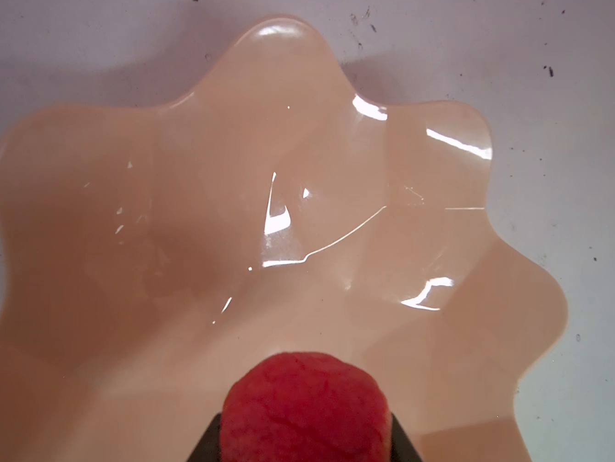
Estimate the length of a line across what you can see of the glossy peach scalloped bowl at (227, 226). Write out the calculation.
True span ~ 23.0 cm
Opposite edges: (8, 278), (552, 278)
Span in the image = 552 - 8 = 544 px
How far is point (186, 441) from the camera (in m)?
0.15
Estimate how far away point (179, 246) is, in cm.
14.7
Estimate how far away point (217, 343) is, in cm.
16.5
